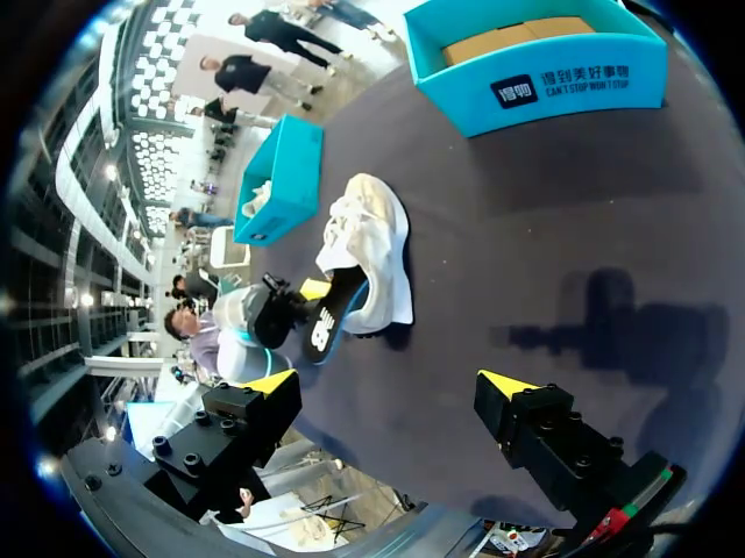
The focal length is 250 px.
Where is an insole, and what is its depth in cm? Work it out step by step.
Location: (347, 290)
Endpoints: (309, 358), (359, 267)
Size in the image = √((359 - 309)² + (358 - 267)²) = 104 px
Physical size ≈ 14.4 cm
Depth = focal length × physical size / size in the image = 250 × 14.4 / 104 = 34.6 cm
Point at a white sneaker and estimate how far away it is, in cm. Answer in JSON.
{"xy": [366, 233], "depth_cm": 35.6}
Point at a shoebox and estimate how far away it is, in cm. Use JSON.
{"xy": [288, 157], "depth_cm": 53.0}
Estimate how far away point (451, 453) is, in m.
0.321
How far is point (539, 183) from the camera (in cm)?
25.9
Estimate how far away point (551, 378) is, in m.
0.242
